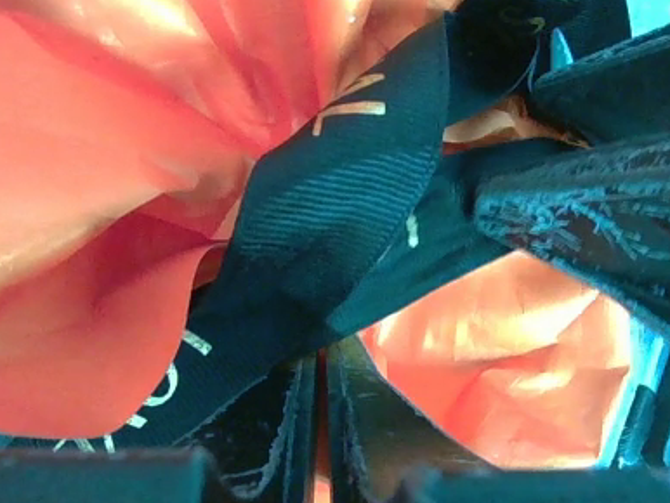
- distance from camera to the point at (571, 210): 4.1 inches
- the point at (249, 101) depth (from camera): 4.7 inches
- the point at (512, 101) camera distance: 5.1 inches
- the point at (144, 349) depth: 3.5 inches
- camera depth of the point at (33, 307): 3.4 inches
